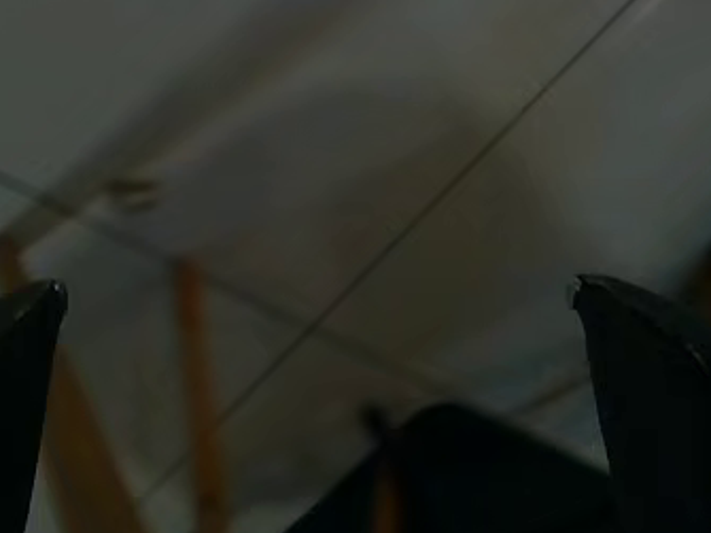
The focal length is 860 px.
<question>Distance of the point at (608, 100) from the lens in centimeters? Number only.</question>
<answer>89.3</answer>
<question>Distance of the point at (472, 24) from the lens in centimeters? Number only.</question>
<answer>82.0</answer>
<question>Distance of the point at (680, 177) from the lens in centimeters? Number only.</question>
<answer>97.3</answer>
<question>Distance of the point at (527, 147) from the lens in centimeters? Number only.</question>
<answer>89.5</answer>
